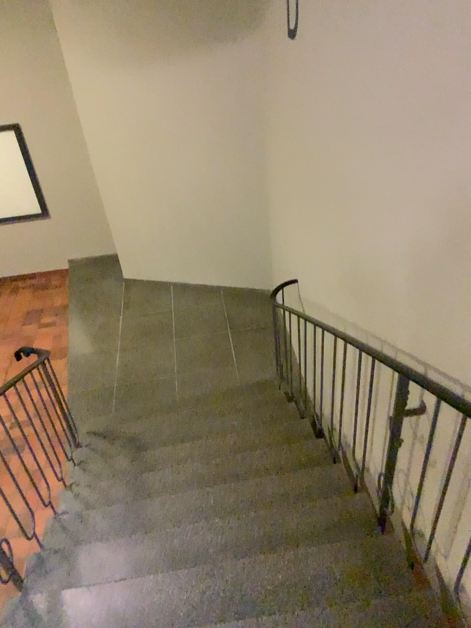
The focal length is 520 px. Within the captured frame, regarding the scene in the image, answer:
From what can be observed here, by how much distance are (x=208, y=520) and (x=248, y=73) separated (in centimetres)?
369

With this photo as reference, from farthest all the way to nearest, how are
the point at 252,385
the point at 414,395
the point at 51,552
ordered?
the point at 252,385 → the point at 51,552 → the point at 414,395

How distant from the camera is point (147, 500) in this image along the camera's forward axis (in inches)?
111

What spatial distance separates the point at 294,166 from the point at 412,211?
6.44ft

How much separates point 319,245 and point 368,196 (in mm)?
1042

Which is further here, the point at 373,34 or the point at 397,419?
the point at 397,419

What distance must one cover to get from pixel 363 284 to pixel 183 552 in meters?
1.46

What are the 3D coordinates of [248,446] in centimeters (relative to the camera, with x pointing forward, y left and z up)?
(334, -9, -89)

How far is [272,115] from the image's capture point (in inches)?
162

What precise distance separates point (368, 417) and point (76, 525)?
1562 millimetres

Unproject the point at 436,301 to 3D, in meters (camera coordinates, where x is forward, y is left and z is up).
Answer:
(1.72, -0.67, 0.02)

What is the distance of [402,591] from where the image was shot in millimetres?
1875

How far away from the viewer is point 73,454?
3652mm

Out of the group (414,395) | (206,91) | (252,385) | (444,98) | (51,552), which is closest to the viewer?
(444,98)

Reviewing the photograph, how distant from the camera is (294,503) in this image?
8.50 ft

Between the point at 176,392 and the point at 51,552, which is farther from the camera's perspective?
the point at 176,392

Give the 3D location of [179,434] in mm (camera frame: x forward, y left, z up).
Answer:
(3715, 395, -906)

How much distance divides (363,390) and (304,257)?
1447mm

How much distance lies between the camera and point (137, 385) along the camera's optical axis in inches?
194

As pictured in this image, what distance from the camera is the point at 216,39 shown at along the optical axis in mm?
4457

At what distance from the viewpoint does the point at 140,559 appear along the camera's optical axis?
7.41 feet

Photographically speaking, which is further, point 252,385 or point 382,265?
point 252,385

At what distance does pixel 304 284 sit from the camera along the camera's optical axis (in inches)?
152
